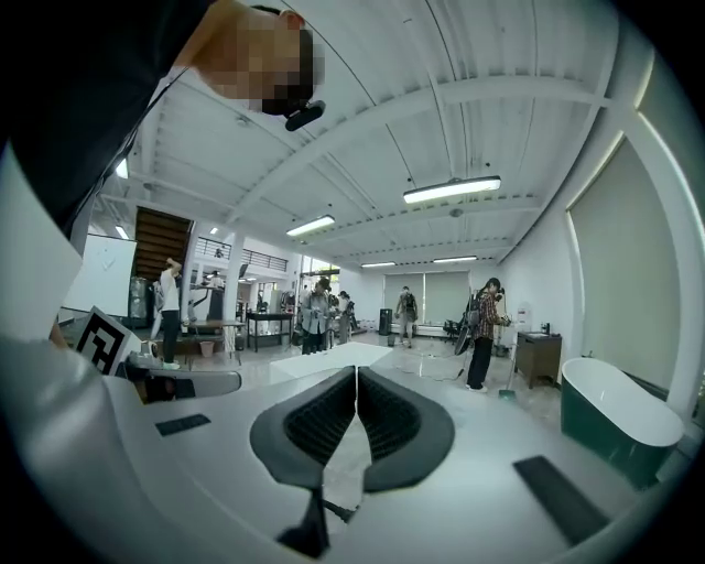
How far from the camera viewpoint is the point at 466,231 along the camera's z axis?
130.54 inches

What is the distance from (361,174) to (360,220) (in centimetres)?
131.5

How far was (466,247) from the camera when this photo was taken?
152.06 inches

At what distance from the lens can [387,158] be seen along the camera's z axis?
66.81 inches

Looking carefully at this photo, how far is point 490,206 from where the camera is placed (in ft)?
6.862

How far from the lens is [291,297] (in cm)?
537.2

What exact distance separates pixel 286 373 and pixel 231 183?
9.369ft

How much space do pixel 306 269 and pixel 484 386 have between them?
5.336 metres

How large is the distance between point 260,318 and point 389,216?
3461 mm

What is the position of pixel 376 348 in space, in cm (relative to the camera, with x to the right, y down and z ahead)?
(31.5, 95.9, 237.4)

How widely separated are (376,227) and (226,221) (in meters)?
3.171

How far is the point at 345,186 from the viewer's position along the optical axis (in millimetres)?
2293

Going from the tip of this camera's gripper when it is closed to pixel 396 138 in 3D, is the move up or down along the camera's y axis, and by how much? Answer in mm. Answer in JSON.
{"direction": "up", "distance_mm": 1600}

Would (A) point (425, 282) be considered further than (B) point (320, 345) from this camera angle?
Yes

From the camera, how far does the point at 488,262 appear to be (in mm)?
4355

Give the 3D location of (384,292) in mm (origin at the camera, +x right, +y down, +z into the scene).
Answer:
(1058, 292, 5799)

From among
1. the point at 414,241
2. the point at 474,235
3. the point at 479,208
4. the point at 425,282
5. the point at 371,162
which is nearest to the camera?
the point at 371,162

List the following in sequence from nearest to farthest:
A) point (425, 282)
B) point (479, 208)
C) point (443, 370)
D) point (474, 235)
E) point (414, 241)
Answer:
point (479, 208)
point (443, 370)
point (474, 235)
point (414, 241)
point (425, 282)

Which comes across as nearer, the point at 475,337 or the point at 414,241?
the point at 475,337

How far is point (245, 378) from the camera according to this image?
2029 millimetres

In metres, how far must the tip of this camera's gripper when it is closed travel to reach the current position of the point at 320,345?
2.472

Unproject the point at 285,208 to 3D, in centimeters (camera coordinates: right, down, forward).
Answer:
(-133.6, -146.2, 292.6)

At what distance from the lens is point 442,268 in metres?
4.887

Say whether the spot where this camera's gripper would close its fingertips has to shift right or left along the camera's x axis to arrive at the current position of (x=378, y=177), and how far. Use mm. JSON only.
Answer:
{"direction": "right", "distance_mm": 330}

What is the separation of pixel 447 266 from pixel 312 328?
4.517 m

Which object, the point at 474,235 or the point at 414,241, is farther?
the point at 414,241

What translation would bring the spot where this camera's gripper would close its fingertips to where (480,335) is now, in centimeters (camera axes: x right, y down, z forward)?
(169.6, 63.5, 176.8)
